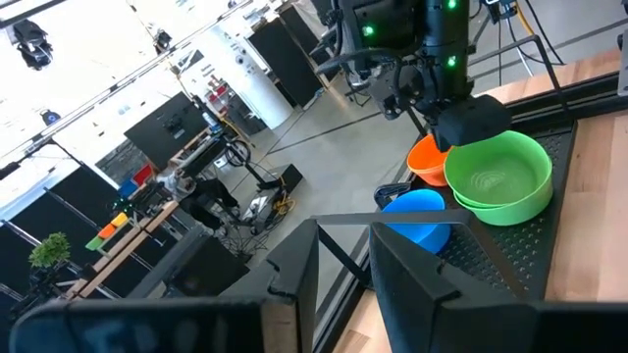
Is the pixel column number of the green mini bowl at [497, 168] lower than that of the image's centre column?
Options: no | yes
no
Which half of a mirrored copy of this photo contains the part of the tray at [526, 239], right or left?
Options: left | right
left
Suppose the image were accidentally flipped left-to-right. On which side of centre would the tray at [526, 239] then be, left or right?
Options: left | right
left
